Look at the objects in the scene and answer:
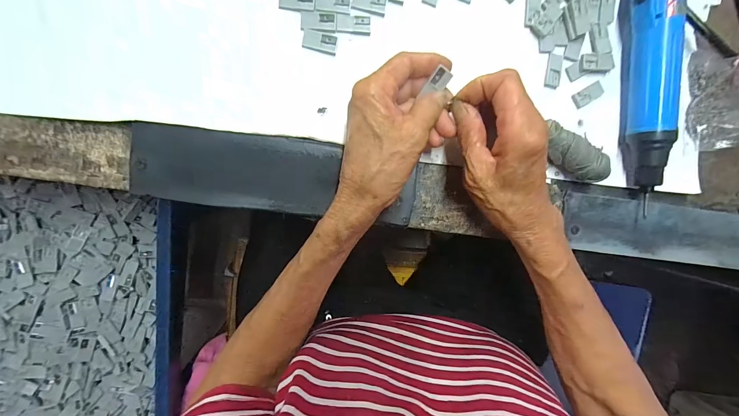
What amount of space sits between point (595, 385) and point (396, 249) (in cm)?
28.3

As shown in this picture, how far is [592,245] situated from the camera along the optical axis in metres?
0.280

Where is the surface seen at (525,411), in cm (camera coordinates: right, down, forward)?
(10.6, 13.8, 21.3)

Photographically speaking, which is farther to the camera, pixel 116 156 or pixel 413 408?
pixel 116 156

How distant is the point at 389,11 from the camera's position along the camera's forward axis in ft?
0.838

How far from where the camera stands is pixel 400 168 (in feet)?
0.633

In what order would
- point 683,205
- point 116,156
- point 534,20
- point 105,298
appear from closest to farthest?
point 116,156 → point 534,20 → point 683,205 → point 105,298

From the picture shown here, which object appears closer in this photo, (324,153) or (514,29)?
(324,153)

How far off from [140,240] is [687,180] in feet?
1.862

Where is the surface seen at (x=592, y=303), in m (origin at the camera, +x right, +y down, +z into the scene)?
(0.173, 0.074, 0.241)

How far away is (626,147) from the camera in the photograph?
11.02 inches

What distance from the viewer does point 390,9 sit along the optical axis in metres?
0.255

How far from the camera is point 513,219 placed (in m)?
0.217

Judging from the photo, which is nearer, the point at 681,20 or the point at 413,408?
the point at 413,408

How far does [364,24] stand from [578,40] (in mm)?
188

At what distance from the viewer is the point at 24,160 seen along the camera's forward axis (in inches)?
9.02

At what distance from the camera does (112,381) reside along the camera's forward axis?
14.80 inches

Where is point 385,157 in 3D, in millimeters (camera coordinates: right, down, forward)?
(10, -31, 189)

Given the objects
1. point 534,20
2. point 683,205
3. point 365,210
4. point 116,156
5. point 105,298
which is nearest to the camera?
point 365,210

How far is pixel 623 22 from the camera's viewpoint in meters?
0.276

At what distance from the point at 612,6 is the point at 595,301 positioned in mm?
257

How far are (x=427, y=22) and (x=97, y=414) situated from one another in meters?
0.568

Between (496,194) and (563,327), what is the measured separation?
128mm
